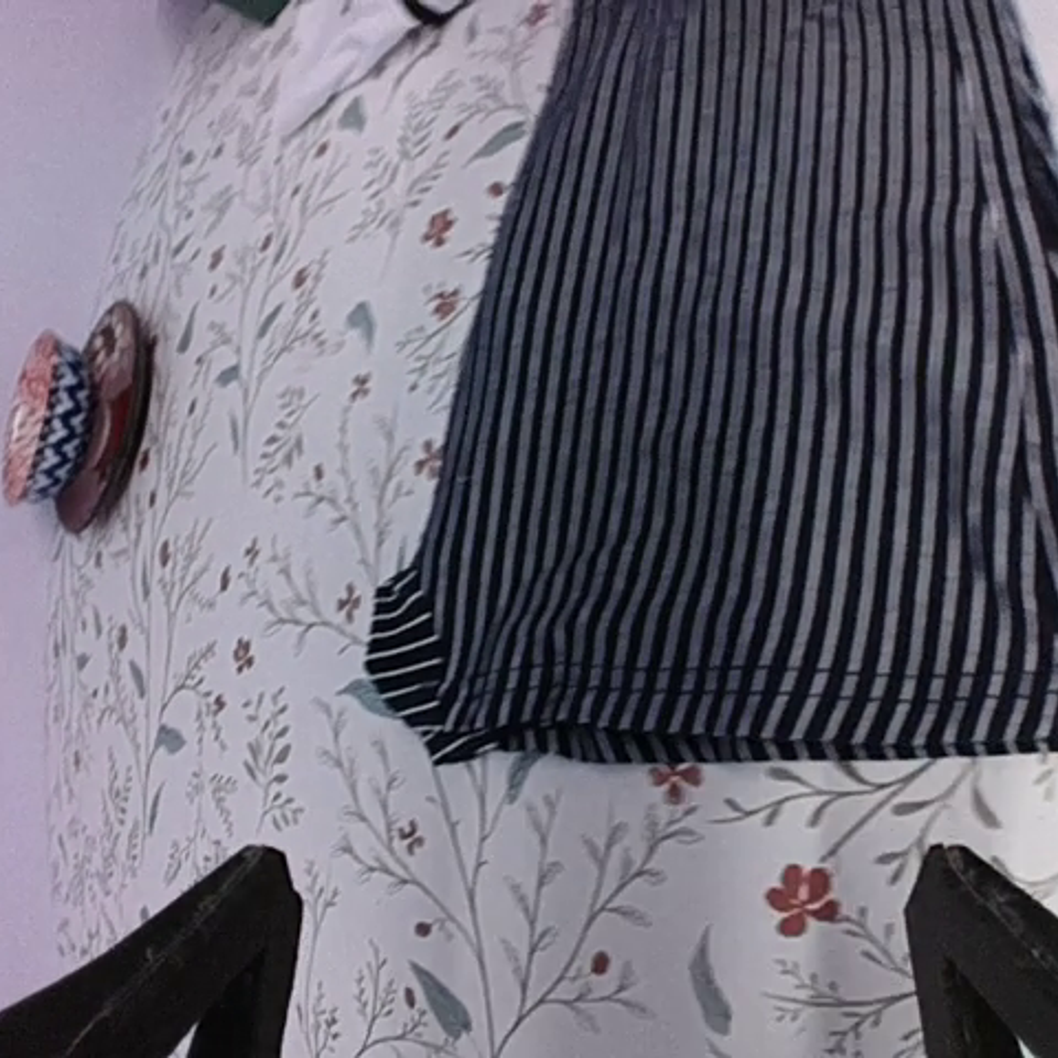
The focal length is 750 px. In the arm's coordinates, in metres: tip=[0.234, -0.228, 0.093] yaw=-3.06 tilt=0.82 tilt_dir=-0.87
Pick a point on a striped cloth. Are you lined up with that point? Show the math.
Striped cloth: at (776, 501)
Going straight down, the gripper lands at: (800, 795)
Gap right in the picture: about -0.001 m
Gap up in the picture: about 0.070 m
Picture right, in the arm's axes = (cos(yaw), sin(yaw)) = (cos(-3.06), sin(-3.06)) = (-0.997, -0.082)
Picture up, in the arm's axes = (-sin(yaw), cos(yaw)) = (0.082, -0.997)
Move = gap right * picture right + gap up * picture up = -0.001 * (-0.997, -0.082) + 0.070 * (0.082, -0.997) = (0.007, -0.070) m
New position = tip + move = (0.234, -0.228) + (0.007, -0.070) = (0.241, -0.298) m
Length of the move = sqrt(0.007^2 + (-0.070)^2) = 0.070 m
Lined up (within 0.02 m)? 0.070 >= 0.02, so no
